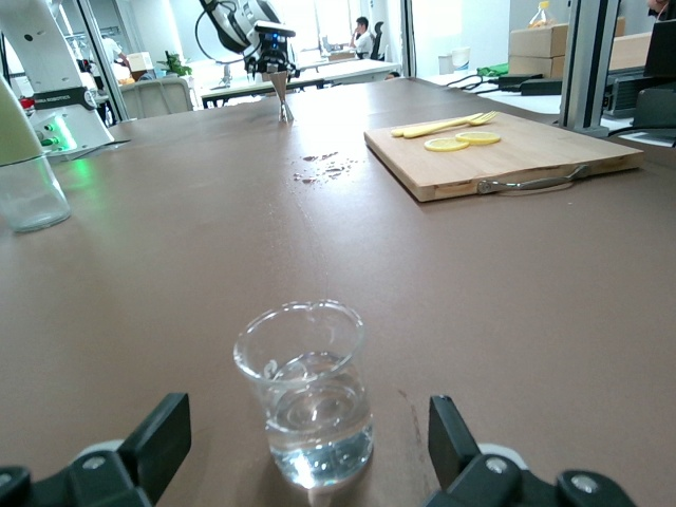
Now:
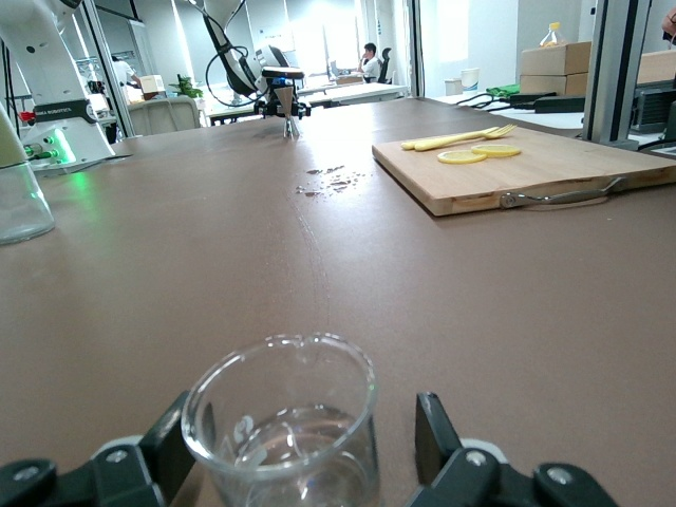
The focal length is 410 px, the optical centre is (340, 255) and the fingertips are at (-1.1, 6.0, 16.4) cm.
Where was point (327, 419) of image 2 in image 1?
[331, 364]
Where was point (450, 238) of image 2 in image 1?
[433, 222]
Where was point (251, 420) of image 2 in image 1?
[275, 363]
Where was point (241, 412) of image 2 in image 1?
[266, 361]
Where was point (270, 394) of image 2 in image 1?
[289, 344]
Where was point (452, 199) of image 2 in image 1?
[435, 186]
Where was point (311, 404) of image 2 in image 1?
[319, 352]
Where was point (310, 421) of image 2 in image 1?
[318, 366]
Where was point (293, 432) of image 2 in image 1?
[305, 375]
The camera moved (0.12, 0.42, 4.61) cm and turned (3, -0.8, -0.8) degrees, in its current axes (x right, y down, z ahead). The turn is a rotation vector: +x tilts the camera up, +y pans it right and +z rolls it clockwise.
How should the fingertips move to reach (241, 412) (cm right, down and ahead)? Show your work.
In image 1: (266, 361)
Lens distortion: small
With the camera's turn undone = (266, 361) rotated by (-3, 0.8, 0.8) degrees = (269, 383)
Parallax in y = 383 - 412 = -29 px
Pixels from centre = 383 - 255 = 128 px
Depth = (focal length * move down - pixels from centre * move ahead) / parallax = (410 * 0.42 - 128 * 4.61) / (-29) = (172.2 - 590.08) / (-29) = -417.88 / (-29) = 14.4 cm
Right of the camera = (x - centre x) * depth / focal length = (241 - 340) * 14.4 / 410 = -3.5 cm
Down from the camera = (y - centre y) * depth / focal length = (412 - 255) * 14.4 / 410 = 5.5 cm
Offset = (right, down, depth) - fingertips = (-3.5, 5.5, 14.4) - (-1.1, 6.0, 16.4) = (-2.4, -0.5, -2.0) cm
If I closed now, would that point be between the fingertips? maybe
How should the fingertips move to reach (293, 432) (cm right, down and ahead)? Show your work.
In image 1: (305, 375)
Lens distortion: small
With the camera's turn undone = (305, 375) rotated by (-3, 0.8, 0.8) degrees = (308, 398)
Parallax in y = 398 - 432 = -34 px
Pixels from centre = 398 - 255 = 143 px
Depth = (focal length * move down - pixels from centre * move ahead) / parallax = (410 * 0.42 - 143 * 4.61) / (-34) = (172.2 - 659.23) / (-34) = -487.03 / (-34) = 14.3 cm
Right of the camera = (x - centre x) * depth / focal length = (293 - 340) * 14.3 / 410 = -1.6 cm
Down from the camera = (y - centre y) * depth / focal length = (432 - 255) * 14.3 / 410 = 6.2 cm
Offset = (right, down, depth) - fingertips = (-1.6, 6.2, 14.3) - (-1.1, 6.0, 16.4) = (-0.5, 0.2, -2.1) cm
If I closed now, would that point be between the fingertips? yes
